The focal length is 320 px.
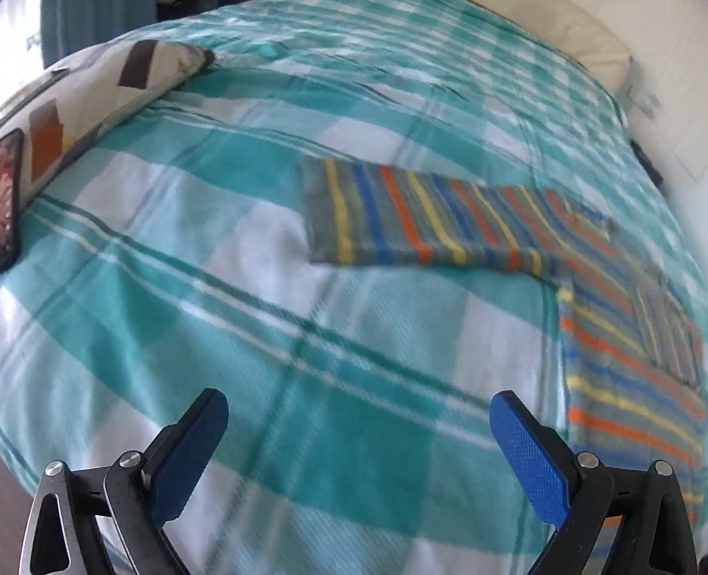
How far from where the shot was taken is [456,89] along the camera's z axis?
1.618 feet

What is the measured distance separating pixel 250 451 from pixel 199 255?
0.428ft

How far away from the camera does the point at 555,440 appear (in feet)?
0.223

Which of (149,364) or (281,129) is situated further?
(281,129)

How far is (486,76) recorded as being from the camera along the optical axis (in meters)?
0.706

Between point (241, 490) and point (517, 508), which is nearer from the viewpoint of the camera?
point (241, 490)

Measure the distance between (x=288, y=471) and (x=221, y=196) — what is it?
199 millimetres

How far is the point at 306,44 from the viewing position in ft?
1.631

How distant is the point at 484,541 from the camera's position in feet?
0.413

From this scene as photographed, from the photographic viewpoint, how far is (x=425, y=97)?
41.2cm

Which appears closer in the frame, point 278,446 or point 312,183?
point 278,446

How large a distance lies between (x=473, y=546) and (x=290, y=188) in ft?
0.916

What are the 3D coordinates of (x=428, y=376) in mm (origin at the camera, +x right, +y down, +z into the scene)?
(45, 53, 182)

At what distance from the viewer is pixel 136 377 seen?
134 mm

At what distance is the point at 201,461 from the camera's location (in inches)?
3.08

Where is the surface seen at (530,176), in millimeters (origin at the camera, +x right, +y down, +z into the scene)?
(234, -151, 355)

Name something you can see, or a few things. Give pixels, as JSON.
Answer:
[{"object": "patterned pillow", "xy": [106, 91]}]

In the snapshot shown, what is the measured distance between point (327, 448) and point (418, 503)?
58 mm
